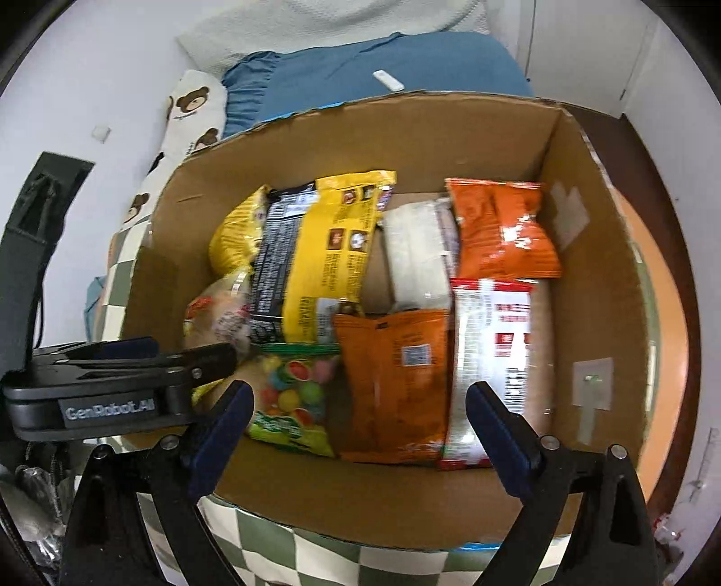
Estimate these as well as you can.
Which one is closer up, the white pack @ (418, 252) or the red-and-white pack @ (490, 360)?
the red-and-white pack
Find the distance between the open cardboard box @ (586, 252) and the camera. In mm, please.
132 mm
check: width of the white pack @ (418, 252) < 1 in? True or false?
false
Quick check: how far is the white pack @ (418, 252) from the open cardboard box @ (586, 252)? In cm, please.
12.1 cm
